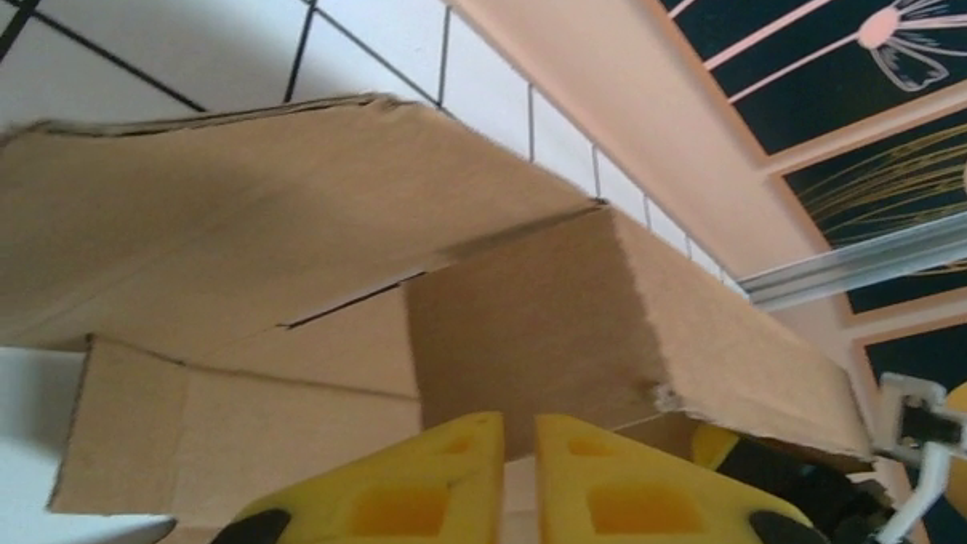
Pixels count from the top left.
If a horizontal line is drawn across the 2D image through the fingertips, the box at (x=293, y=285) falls above it.
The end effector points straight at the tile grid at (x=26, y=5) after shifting 169mm to the left and 40mm up.
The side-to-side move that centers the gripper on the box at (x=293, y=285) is 56mm to the left.
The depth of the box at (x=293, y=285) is 158mm.
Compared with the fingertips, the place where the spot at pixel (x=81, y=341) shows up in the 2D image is higher.
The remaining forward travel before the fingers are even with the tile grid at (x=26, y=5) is 156mm.
